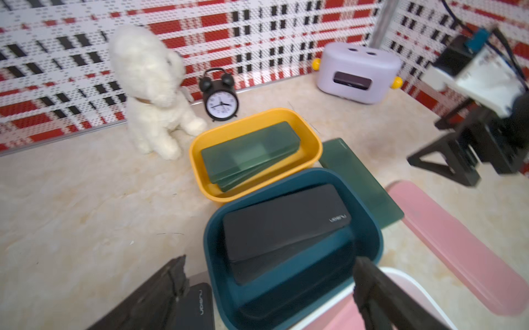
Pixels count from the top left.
Prompt: Which vertical way does the arm shift, in its camera's picture, to aim straight at the dark blue tub seen at [269, 304]? Use a full sentence.
Response: In image space, the end effector points at the dark blue tub seen at [269, 304] after moving down.

Prompt: How far is the dark blue tub seen at [269, 304] beyond where the jaws currently end, along the gripper axis? Use a full sentence.
Response: Looking down the gripper's axis, the fingertips are behind the dark blue tub seen at [269, 304] by 3.5 in.

Prompt: Is the black case seen at [270, 225] still farther away than 10 in along the line the tool tip is pointing? (yes/no)
Response: No

Prompt: From the jaws, how far left or right is the black case seen at [270, 225]? Use a full sentence.
Response: I need to move sideways to line up with the black case seen at [270, 225], and the move is 0.2 in to the right.

